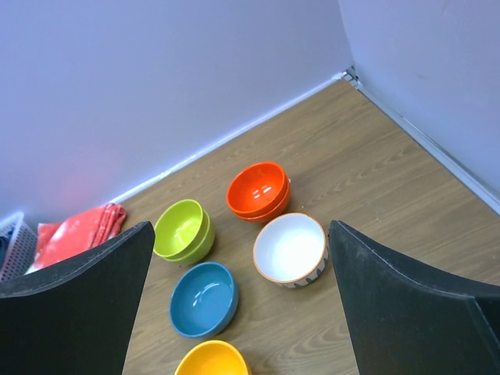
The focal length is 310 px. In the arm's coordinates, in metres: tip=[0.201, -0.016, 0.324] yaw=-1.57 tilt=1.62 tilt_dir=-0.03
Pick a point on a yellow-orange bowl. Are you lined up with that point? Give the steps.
Yellow-orange bowl: pixel (214, 357)
Going straight down, the gripper lands at: (365, 370)
Error right in the image ≈ -0.183 m
Error up in the image ≈ 0.028 m
Image right, in the arm's axes = (cos(yaw), sin(yaw)) = (cos(-1.57), sin(-1.57)) = (0.001, -1.000)
Image up, in the arm's axes = (-sin(yaw), cos(yaw)) = (1.000, 0.001)
Move = error right × image right + error up × image up = -0.183 × (0.001, -1.000) + 0.028 × (1.000, 0.001) = (0.028, 0.183) m
Goal = tip + move = (0.201, -0.016) + (0.028, 0.183) = (0.229, 0.167) m
Length of the move = √(0.028² + 0.183²) = 0.185 m
Lined up (within 0.02 m)? 0.185 ≥ 0.02, so no
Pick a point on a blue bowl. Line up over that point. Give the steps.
Blue bowl: pixel (204, 301)
Going straight down, the gripper lands at: (365, 370)
Error right in the image ≈ -0.226 m
Error up in the image ≈ 0.123 m
Image right, in the arm's axes = (cos(yaw), sin(yaw)) = (cos(-1.57), sin(-1.57)) = (0.001, -1.000)
Image up, in the arm's axes = (-sin(yaw), cos(yaw)) = (1.000, 0.001)
Move = error right × image right + error up × image up = -0.226 × (0.001, -1.000) + 0.123 × (1.000, 0.001) = (0.123, 0.226) m
Goal = tip + move = (0.201, -0.016) + (0.123, 0.226) = (0.324, 0.210) m
Length of the move = √(0.123² + 0.226²) = 0.257 m
Lined up already (within 0.02 m)? 0.257 ≥ 0.02, so no
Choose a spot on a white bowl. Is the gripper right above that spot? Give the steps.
White bowl: pixel (291, 253)
Going straight down, the gripper lands at: (365, 370)
Error right in the image ≈ -0.069 m
Error up in the image ≈ 0.167 m
Image right, in the arm's axes = (cos(yaw), sin(yaw)) = (cos(-1.57), sin(-1.57)) = (0.001, -1.000)
Image up, in the arm's axes = (-sin(yaw), cos(yaw)) = (1.000, 0.001)
Move = error right × image right + error up × image up = -0.069 × (0.001, -1.000) + 0.167 × (1.000, 0.001) = (0.167, 0.069) m
Goal = tip + move = (0.201, -0.016) + (0.167, 0.069) = (0.368, 0.053) m
Length of the move = √(0.167² + 0.069²) = 0.181 m
Lined up (within 0.02 m)? 0.181 ≥ 0.02, so no
